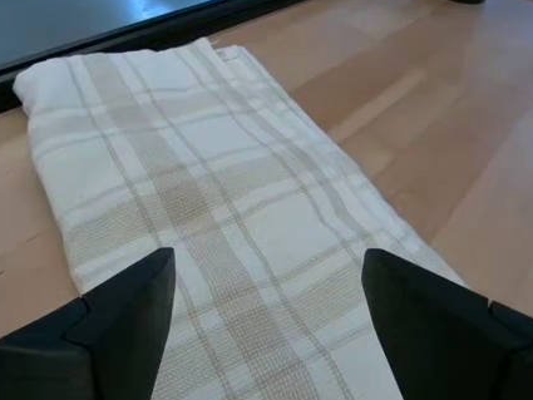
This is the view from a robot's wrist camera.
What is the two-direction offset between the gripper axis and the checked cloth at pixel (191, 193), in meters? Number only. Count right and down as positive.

[-0.032, 0.020]

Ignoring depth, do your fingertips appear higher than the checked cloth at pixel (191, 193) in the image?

nope

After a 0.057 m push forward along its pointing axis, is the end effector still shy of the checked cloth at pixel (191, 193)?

yep

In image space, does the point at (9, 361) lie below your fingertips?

yep

